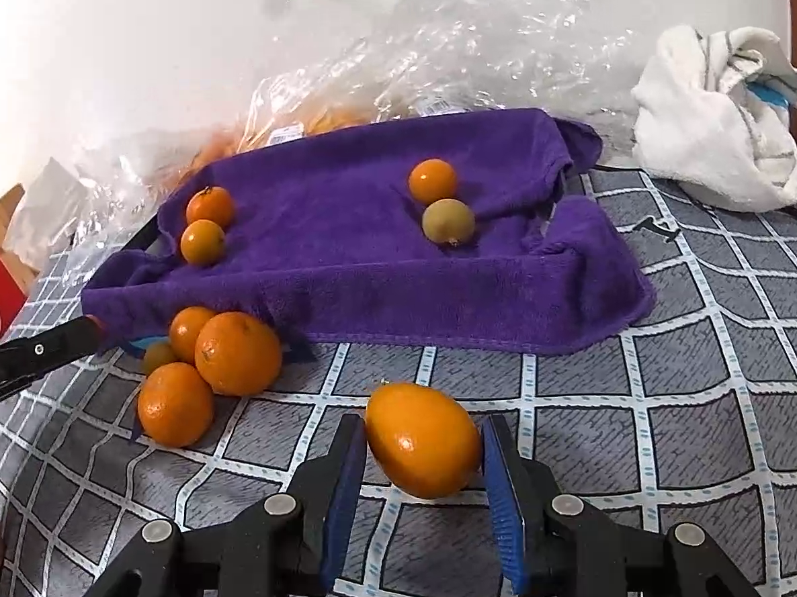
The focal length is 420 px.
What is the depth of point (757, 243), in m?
0.18
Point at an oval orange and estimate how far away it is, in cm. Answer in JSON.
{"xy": [423, 440], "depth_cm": 10.9}
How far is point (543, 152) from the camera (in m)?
0.24
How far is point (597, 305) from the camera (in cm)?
16.1
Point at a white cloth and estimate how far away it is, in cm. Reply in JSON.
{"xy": [718, 120], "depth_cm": 18.0}
